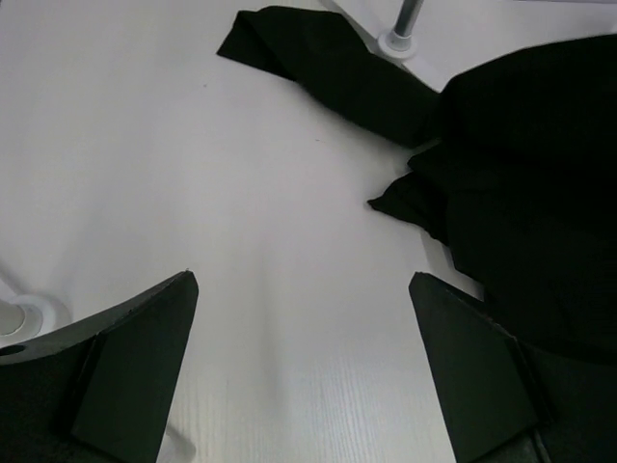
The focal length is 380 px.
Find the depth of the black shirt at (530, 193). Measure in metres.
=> Around 0.390 m
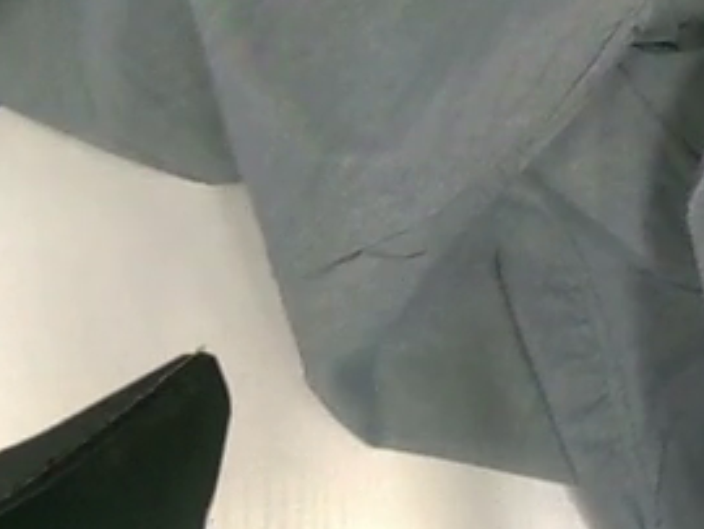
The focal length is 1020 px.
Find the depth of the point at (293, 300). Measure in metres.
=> Around 0.303 m
